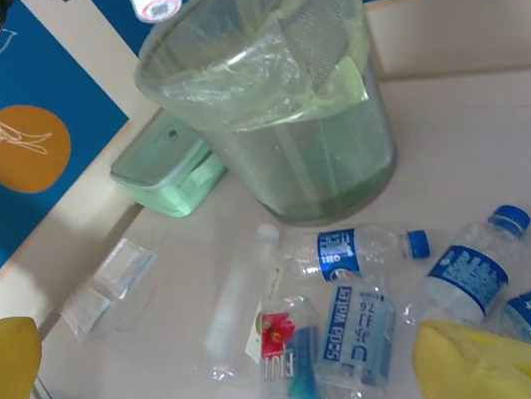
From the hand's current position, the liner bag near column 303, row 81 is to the right.
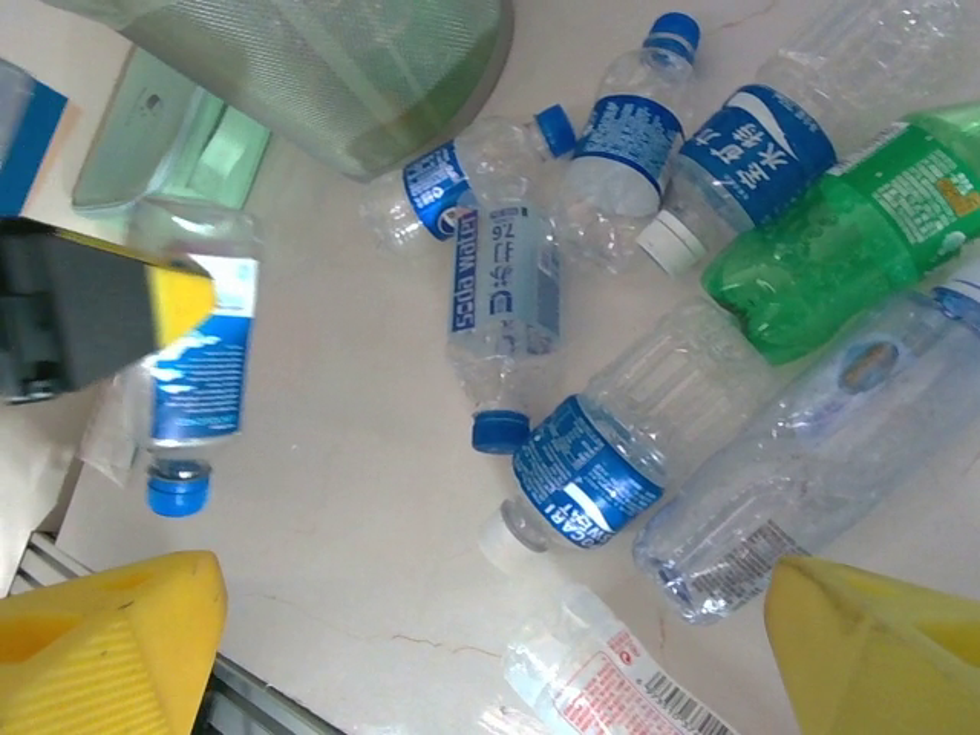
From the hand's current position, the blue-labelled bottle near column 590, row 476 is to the right.
